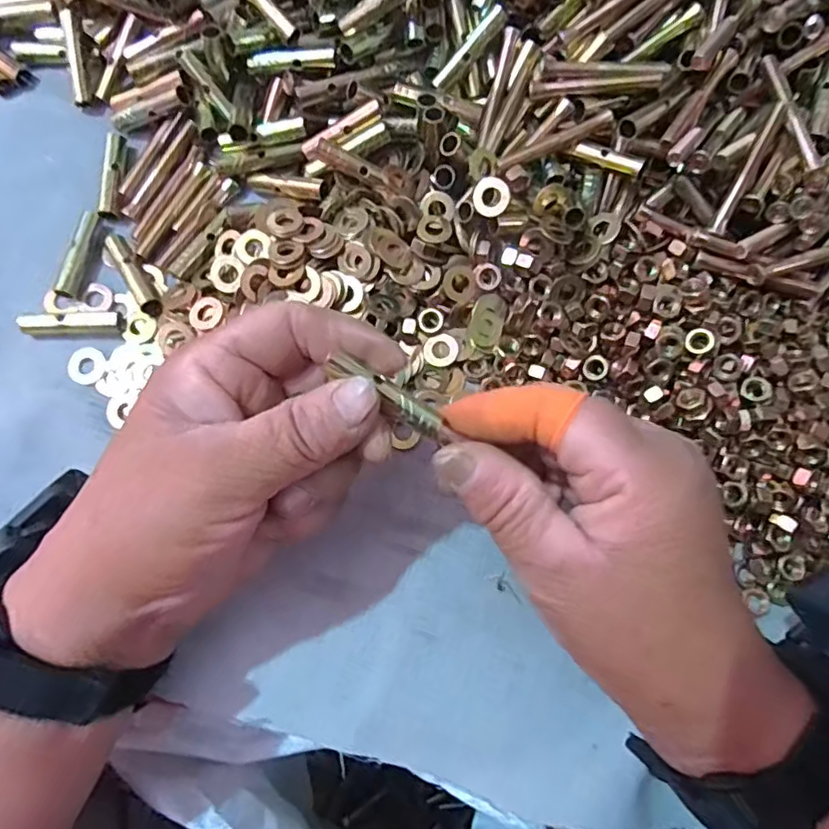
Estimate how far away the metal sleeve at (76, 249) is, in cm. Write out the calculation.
Edge pixels: (96, 212), (64, 297)
Real size: about 4.3 cm
Size in the image = sqrt((96 - 64)^2 + (297 - 212)^2) = 91 px
Focal length: about 590 px
Depth = focal length * real size / size in the image = 590 * 4.3 / 91 = 27.9 cm
